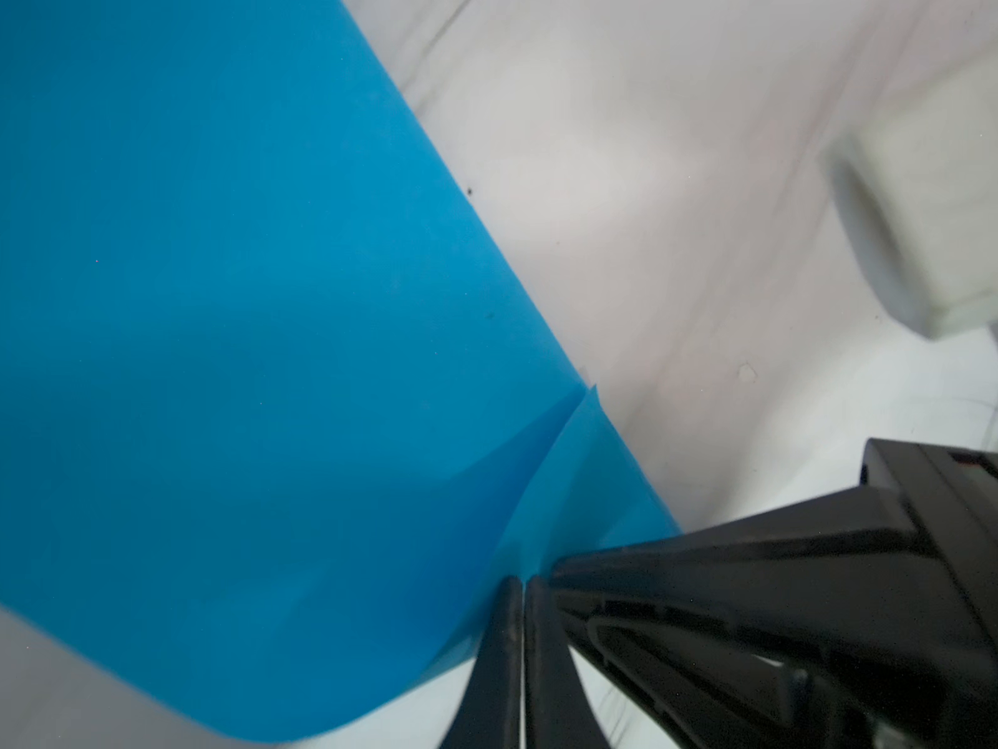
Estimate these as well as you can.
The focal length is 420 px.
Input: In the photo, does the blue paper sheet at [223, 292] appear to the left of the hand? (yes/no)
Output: yes
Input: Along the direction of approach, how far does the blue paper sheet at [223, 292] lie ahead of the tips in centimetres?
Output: 1.1 centimeters
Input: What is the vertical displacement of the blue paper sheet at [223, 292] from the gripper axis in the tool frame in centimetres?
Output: up by 6.5 centimeters
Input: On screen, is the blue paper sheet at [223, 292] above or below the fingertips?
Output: above
